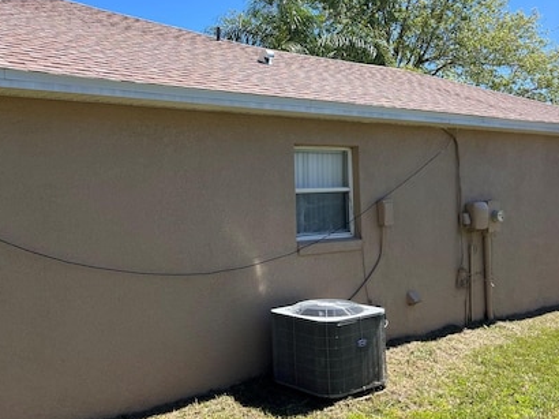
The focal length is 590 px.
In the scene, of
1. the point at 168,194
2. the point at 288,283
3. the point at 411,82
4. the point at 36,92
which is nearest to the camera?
the point at 36,92

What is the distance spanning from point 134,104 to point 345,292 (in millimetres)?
3556

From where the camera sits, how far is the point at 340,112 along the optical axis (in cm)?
695

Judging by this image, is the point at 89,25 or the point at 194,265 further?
the point at 89,25

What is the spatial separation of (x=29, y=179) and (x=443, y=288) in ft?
19.8

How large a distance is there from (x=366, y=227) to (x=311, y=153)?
1.22 m

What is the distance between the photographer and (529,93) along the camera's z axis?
91.0 feet

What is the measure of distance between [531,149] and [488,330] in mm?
3379

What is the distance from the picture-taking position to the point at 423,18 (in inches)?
1034

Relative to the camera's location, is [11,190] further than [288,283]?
No

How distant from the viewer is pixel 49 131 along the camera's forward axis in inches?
193

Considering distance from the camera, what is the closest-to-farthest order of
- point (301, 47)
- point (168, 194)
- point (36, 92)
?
point (36, 92) → point (168, 194) → point (301, 47)

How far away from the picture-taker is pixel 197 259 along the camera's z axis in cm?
588

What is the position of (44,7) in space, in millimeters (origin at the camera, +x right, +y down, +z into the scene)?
(-3225, -2768, 7751)

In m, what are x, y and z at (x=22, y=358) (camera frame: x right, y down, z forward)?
(-2.09, 1.21, 4.72)

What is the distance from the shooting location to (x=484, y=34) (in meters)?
26.2

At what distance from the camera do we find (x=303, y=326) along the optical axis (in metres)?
5.76

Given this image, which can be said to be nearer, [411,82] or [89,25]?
[89,25]

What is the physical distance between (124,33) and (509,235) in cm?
665

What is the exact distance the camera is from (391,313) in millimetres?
7941

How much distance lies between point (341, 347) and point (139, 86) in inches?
119

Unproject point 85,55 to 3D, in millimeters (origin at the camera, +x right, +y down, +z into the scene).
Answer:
(-1912, -1516, 5618)

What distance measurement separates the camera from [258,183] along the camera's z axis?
6438 millimetres
